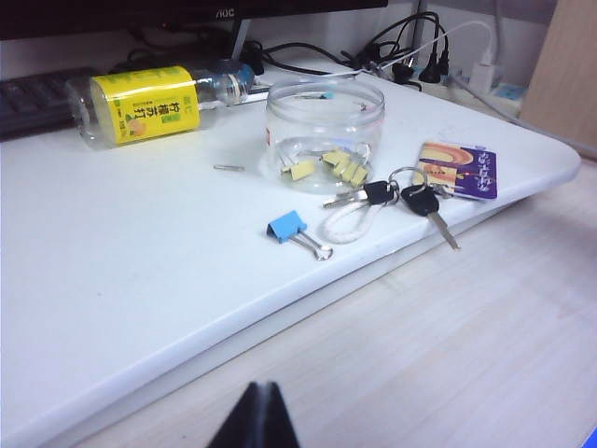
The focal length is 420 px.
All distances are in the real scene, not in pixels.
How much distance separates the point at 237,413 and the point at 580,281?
373 mm

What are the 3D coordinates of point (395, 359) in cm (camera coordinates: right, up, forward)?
(6.1, -9.2, 28.9)

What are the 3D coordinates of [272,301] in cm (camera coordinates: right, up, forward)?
(-2.0, -4.6, 25.4)

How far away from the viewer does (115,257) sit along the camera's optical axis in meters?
0.27

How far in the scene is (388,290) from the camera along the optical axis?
0.34m

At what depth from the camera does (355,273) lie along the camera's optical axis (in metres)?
0.31

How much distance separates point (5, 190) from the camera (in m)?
0.33

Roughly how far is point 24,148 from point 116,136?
3.34 inches

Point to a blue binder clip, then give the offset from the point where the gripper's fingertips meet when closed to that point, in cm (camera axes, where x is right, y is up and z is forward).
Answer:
[287,227], offset (-0.4, 3.6, 20.1)

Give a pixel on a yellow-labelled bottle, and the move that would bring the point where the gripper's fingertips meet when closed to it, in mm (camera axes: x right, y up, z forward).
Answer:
(150,93), offset (-134, 159, 297)

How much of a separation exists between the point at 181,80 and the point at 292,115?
146mm

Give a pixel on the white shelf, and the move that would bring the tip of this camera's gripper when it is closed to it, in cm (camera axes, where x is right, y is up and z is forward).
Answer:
(113, 281), offset (-10.6, 0.4, 15.9)

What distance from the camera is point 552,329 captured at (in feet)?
1.04

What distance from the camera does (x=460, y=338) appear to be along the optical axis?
307 mm

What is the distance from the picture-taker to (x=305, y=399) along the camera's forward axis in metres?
0.26

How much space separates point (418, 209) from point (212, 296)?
17.0 cm

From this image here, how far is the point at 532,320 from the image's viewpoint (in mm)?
323

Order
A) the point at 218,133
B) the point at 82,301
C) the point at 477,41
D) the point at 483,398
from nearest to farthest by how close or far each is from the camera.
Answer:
the point at 82,301 → the point at 483,398 → the point at 218,133 → the point at 477,41

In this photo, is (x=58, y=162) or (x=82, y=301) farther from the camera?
(x=58, y=162)

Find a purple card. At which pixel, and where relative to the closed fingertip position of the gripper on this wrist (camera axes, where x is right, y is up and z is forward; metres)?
(459, 170), offset (0.148, 0.088, 0.291)

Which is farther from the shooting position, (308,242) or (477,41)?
(477,41)

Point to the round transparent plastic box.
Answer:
[326, 89]
